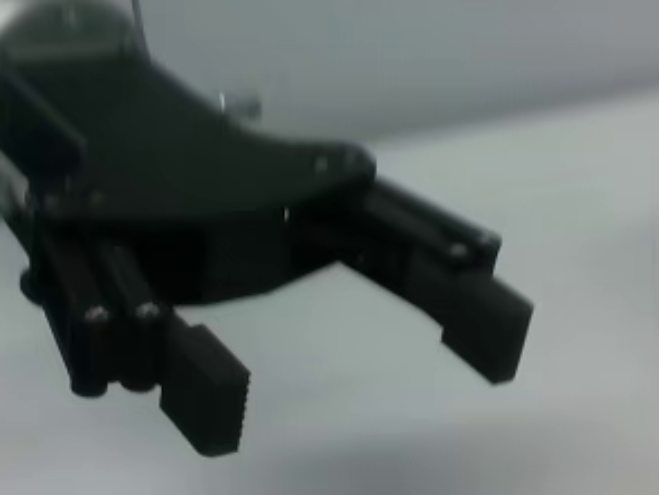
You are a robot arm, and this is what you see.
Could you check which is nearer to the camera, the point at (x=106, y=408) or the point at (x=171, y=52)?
The point at (x=106, y=408).
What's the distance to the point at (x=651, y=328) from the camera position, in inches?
Approximately 21.3 in.
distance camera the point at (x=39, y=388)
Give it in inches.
Approximately 21.7 in.
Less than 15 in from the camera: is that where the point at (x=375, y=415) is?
No.
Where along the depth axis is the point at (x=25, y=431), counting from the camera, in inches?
Approximately 20.5 in.
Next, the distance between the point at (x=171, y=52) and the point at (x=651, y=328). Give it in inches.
Approximately 15.1 in.
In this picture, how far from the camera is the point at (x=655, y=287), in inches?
Approximately 22.4 in.
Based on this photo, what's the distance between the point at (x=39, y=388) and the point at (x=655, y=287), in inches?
Approximately 10.0 in.
